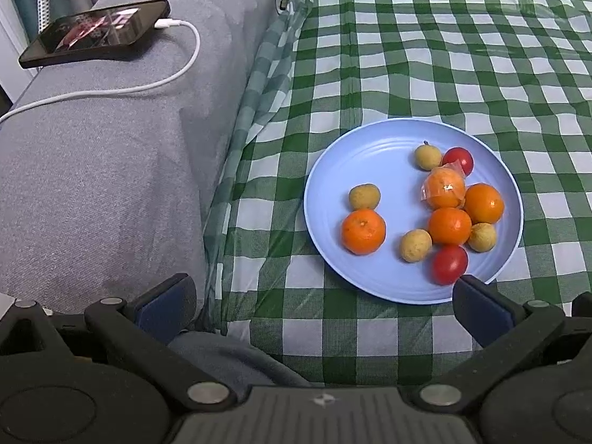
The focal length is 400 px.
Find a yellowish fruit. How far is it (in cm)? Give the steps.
Pixel: (416, 243)
Endpoints: (416, 229), (416, 261)
Size in pixels = 261 − 229 = 32 px
Actual size ≈ 2.7 cm
Depth = focal length × actual size ÷ size in pixels = 400 × 2.7 ÷ 32 = 33.8 cm
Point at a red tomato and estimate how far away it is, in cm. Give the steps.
Pixel: (451, 260)
Endpoints: (449, 245), (449, 284)
Size in pixels = 284 − 245 = 39 px
Actual size ≈ 3.2 cm
Depth = focal length × actual size ÷ size in pixels = 400 × 3.2 ÷ 39 = 32.8 cm
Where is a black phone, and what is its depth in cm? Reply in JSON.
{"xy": [105, 32], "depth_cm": 29.2}
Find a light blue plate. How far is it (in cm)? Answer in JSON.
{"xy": [377, 152], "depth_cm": 39.6}
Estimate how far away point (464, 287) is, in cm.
12.8
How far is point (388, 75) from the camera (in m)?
0.464
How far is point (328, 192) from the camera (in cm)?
36.6
